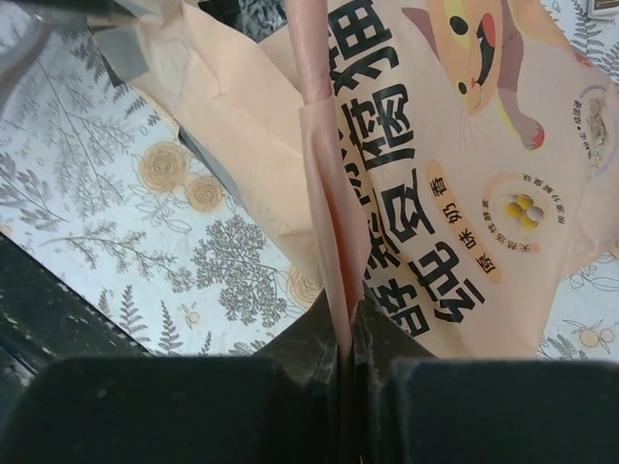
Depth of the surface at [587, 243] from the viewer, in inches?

7.0in

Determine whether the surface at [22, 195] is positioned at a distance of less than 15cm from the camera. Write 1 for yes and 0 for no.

0

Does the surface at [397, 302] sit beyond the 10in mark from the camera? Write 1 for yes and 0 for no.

0

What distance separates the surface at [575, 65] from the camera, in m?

0.197m

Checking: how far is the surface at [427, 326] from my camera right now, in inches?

5.7in

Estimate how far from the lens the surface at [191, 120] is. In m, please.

0.126m

